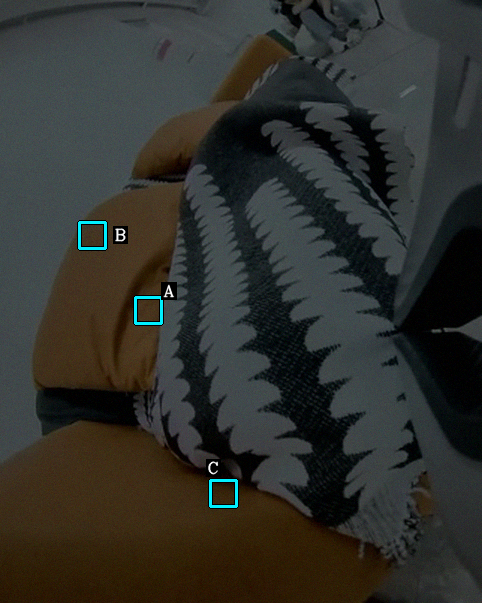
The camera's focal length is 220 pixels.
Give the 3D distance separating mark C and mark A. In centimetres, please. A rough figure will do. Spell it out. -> thirty-four centimetres
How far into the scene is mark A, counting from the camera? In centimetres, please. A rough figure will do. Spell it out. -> forty centimetres
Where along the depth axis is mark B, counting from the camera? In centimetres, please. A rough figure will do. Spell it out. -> fifty-three centimetres
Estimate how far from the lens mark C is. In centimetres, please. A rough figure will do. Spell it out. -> eleven centimetres
